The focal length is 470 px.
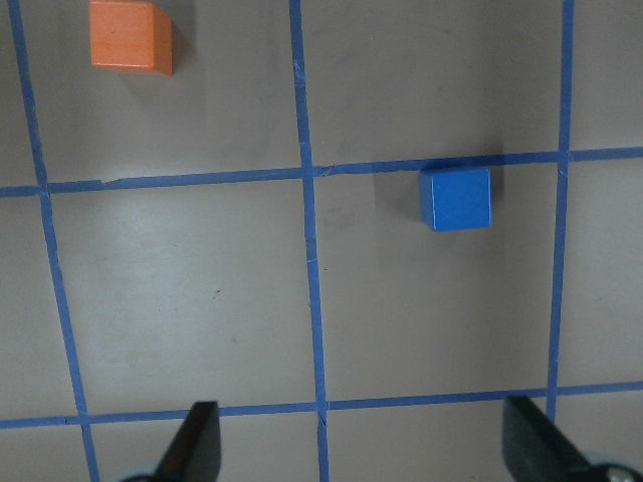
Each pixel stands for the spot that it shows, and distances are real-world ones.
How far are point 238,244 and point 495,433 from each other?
0.33 metres

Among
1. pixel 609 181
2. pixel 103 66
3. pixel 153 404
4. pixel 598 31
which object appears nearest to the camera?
pixel 103 66

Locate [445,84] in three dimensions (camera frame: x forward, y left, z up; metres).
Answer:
(0.416, -0.109, 0.139)

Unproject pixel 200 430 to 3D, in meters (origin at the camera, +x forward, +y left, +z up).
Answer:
(0.126, 0.033, -0.051)

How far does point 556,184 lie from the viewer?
43.5cm

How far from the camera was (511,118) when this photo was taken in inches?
16.64

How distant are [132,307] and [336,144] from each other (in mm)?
252

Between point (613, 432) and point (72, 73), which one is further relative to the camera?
point (613, 432)

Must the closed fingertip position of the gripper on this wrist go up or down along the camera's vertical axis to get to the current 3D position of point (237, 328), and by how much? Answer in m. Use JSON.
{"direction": "down", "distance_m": 0.029}

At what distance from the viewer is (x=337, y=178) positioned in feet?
1.42

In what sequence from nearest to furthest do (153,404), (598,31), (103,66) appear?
(103,66), (598,31), (153,404)

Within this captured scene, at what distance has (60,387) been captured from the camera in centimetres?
47.2

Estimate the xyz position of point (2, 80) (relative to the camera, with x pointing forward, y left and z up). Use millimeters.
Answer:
(411, 284, 142)

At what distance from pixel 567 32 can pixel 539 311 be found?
25.9 centimetres

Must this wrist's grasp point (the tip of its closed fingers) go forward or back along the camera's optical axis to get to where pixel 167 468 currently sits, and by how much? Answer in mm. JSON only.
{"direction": "back", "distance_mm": 50}

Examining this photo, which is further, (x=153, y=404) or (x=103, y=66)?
(x=153, y=404)

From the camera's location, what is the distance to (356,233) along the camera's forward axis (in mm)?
443

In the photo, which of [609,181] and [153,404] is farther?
[153,404]

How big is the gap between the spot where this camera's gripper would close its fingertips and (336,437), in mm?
359

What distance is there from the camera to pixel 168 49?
0.40 meters

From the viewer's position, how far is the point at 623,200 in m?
0.44

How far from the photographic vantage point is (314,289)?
45.4 cm

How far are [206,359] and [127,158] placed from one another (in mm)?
209

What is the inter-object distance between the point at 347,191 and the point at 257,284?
0.408 ft

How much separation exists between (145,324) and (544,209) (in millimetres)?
399

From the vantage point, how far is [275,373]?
47.1 cm

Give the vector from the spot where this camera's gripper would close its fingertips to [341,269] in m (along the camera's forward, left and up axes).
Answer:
(0.290, -0.005, 0.030)
